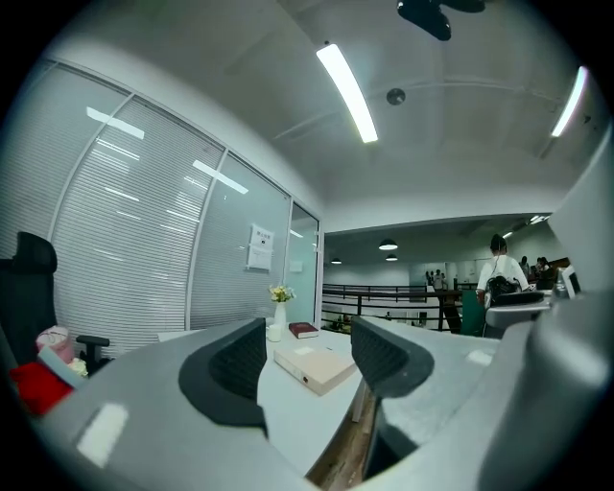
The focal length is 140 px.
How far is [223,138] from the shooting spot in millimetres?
1123

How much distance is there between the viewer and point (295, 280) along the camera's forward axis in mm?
2100

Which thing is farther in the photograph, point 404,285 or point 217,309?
point 404,285

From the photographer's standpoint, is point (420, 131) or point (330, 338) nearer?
point (330, 338)

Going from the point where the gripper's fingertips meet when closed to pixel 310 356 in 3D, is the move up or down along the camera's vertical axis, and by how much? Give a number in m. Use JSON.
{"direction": "down", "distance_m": 0.434}

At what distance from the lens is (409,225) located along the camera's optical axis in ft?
6.935

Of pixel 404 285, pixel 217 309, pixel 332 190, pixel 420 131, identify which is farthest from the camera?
pixel 404 285

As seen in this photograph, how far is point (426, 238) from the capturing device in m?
4.780

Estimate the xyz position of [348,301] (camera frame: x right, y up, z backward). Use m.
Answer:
(1.470, -1.977, -4.990)

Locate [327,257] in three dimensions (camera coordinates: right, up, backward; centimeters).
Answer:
(86.4, -45.3, -642.3)

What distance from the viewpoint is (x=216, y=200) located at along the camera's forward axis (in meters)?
1.125

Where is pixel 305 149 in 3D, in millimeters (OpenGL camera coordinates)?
(-48, 1703, -2222)

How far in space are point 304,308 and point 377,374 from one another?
2.431m

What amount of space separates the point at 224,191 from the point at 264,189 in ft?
1.672

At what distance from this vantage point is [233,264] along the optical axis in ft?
4.102

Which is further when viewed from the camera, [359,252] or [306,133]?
[359,252]

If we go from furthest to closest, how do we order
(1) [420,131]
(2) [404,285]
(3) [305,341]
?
1. (2) [404,285]
2. (1) [420,131]
3. (3) [305,341]

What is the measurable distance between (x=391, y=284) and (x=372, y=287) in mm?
815

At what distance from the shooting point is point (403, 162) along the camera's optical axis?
2.200 metres

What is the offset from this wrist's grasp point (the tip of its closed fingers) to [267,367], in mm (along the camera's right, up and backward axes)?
(-188, -477, -406)

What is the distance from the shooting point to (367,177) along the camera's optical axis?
2.540 m

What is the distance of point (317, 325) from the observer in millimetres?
2338

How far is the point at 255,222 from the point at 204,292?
0.844 meters

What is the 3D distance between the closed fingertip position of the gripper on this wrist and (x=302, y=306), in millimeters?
2350

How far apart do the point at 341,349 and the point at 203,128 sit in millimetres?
2078

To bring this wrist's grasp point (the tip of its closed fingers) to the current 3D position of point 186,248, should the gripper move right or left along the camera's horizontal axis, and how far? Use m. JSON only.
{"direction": "left", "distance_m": 0.926}

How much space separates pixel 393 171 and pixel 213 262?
3.083 m
